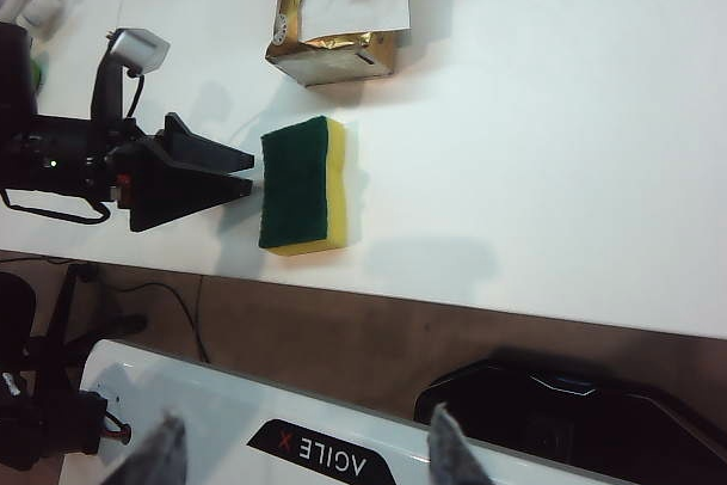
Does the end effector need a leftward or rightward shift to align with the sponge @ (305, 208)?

left

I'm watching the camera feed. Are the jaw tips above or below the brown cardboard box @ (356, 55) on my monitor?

below

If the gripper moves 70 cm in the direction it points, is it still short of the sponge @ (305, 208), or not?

no

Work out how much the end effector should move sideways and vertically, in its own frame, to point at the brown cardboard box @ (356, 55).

0.002 m to the left, 0.037 m down

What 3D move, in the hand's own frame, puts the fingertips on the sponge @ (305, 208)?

0.042 m to the left, 0.143 m down, 0.301 m forward

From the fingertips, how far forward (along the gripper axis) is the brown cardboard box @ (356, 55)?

around 0.352 m

